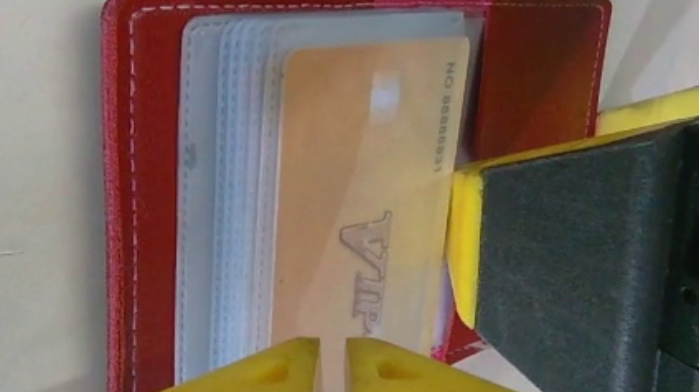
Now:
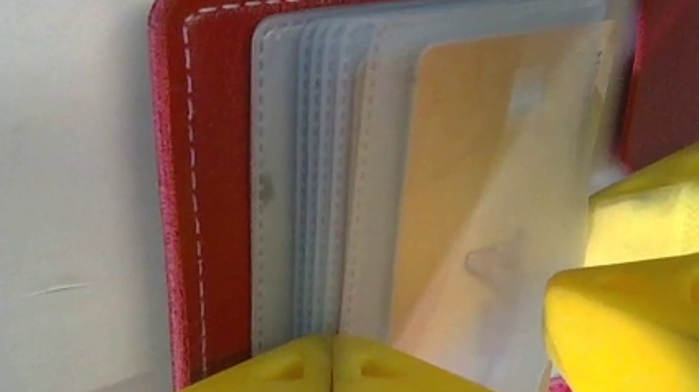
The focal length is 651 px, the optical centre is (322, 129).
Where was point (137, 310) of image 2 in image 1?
[66, 276]
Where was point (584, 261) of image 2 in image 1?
[445, 243]
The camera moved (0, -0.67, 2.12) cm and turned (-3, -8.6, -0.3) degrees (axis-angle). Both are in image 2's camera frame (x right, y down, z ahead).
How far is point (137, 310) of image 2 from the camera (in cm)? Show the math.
Match in image 1: (66, 276)
Lens distortion: small
Corrected for the turn = (66, 276) rotated by (3, 8.6, 0.3) degrees = (175, 234)
Parallax in y = 234 - 310 = -76 px
Pixels from centre = 234 - 129 = 105 px
Depth = (focal length * move down - pixels from centre * move ahead) / parallax = (651 * (-0.67) - 105 * 2.12) / (-76) = (-436.17 - 222.6) / (-76) = -658.77 / (-76) = 8.7 cm
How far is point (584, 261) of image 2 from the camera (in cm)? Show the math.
Match in image 1: (445, 243)
Lens distortion: small
Corrected for the turn = (445, 243) rotated by (3, 8.6, 0.3) degrees = (548, 213)
Parallax in y = 213 - 261 = -48 px
Pixels from centre = 213 - 129 = 84 px
Depth = (focal length * move down - pixels from centre * move ahead) / parallax = (651 * (-0.67) - 84 * 2.12) / (-48) = (-436.17 - 178.08) / (-48) = -614.25 / (-48) = 12.8 cm
